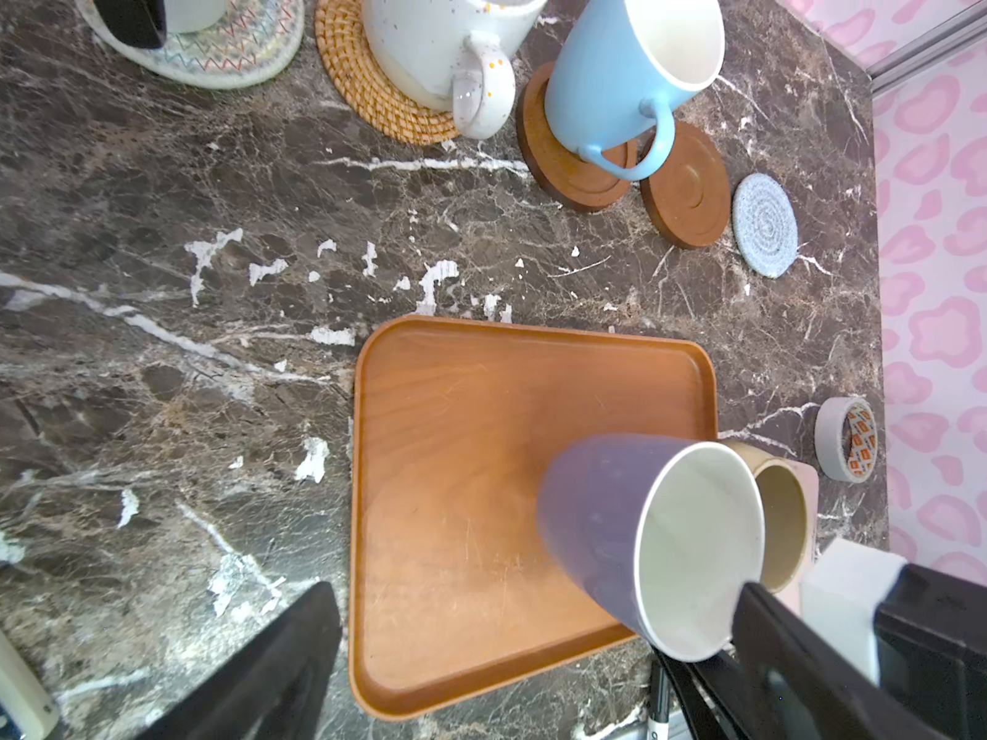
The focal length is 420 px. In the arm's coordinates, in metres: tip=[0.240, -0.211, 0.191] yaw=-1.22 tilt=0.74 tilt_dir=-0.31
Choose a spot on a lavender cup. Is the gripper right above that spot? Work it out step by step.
Lavender cup: at (602, 512)
Spot straight below the gripper: (381, 487)
Error right in the image ≈ 0.074 m
Error up in the image ≈ -0.001 m
Image right, in the arm's axes = (cos(yaw), sin(yaw)) = (cos(-1.22), sin(-1.22)) = (0.344, -0.939)
Image up, in the arm's axes = (-sin(yaw), cos(yaw)) = (0.939, 0.344)
Move = error right · image right + error up · image up = 0.074 · (0.344, -0.939) + (-0.001) · (0.939, 0.344) = (0.025, -0.070) m
Target = tip + move = (0.240, -0.211) + (0.025, -0.070) = (0.265, -0.281) m
Distance to move = √(0.025² + (-0.070)²) = 0.074 m
Lined up (within 0.02 m)? 0.074 ≥ 0.02, so no
